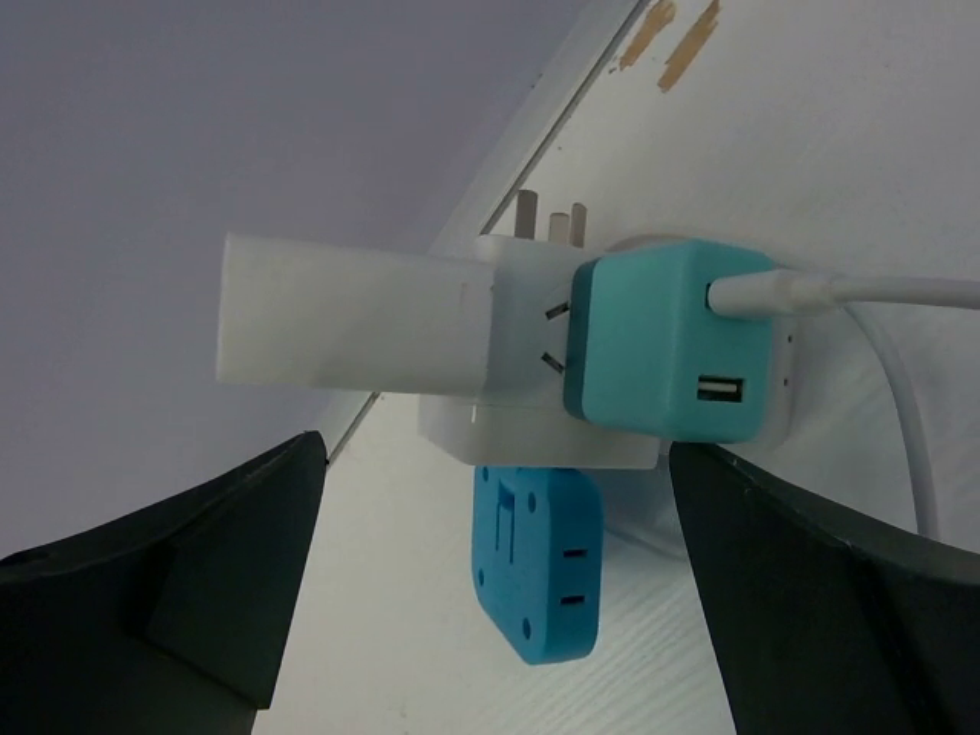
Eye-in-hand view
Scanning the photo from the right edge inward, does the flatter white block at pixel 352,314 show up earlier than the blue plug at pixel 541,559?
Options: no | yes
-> no
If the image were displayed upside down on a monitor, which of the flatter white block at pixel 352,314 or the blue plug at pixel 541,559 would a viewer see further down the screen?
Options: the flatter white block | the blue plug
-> the flatter white block
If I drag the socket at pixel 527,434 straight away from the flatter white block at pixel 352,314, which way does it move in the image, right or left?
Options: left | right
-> right
